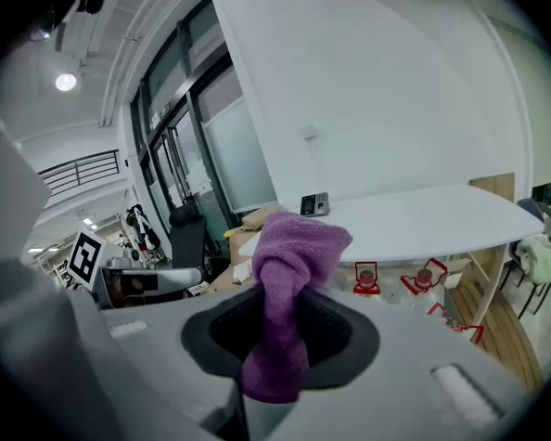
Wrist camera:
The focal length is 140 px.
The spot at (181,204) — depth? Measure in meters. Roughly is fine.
2.3

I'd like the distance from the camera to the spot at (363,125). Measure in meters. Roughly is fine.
0.7

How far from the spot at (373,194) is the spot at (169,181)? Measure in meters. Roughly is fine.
3.2

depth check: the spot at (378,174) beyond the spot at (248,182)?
No.

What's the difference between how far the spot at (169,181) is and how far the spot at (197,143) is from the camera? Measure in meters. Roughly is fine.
0.6

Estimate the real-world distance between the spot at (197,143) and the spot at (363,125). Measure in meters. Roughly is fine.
2.0

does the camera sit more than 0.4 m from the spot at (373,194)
Yes.

